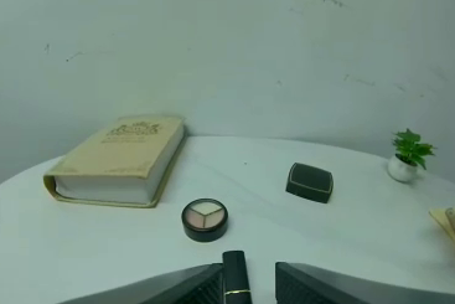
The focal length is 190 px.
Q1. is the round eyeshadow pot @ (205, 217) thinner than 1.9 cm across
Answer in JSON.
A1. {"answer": false}

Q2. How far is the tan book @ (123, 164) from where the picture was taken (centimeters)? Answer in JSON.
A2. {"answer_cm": 20.2}

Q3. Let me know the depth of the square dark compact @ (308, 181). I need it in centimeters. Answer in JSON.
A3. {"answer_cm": 26.5}

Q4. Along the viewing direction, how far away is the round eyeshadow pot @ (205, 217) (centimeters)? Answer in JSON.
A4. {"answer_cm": 19.1}

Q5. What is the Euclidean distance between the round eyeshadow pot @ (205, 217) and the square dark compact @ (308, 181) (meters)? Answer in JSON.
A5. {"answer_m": 0.155}

